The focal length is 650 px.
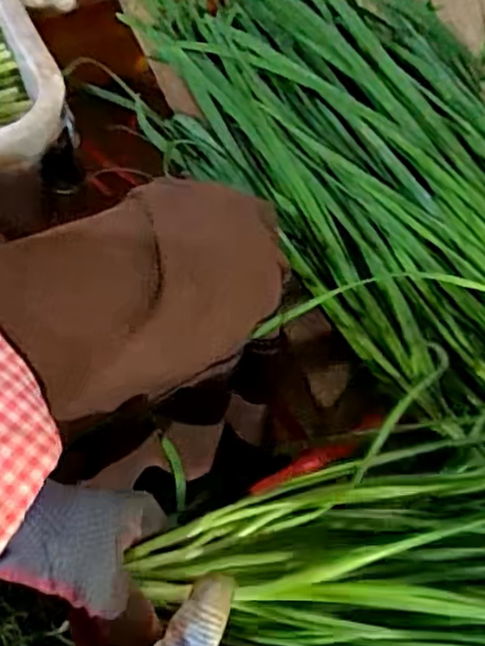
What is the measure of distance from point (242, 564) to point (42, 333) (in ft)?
0.568

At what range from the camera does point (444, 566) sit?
0.355 meters

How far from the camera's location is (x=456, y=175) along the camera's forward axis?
0.481 m

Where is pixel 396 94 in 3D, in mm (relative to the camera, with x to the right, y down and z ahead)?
(115, -172, 506)

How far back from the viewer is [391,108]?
1.646 feet

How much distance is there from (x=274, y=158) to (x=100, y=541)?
1.037 feet

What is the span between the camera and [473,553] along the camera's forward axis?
0.358 m

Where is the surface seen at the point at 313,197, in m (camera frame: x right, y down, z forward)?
(0.052, -0.092, 0.492)

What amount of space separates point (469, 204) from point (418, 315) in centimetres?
9.5

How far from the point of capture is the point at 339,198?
486 millimetres

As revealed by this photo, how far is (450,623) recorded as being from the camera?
0.345 metres

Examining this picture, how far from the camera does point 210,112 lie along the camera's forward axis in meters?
0.543

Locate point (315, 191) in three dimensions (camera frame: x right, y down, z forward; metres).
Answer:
(0.053, -0.097, 0.492)

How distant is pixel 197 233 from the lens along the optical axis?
1.336 ft

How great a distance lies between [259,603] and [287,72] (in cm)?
39.5

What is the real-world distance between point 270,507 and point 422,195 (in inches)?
9.85

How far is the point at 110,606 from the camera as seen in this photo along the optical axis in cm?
32.3
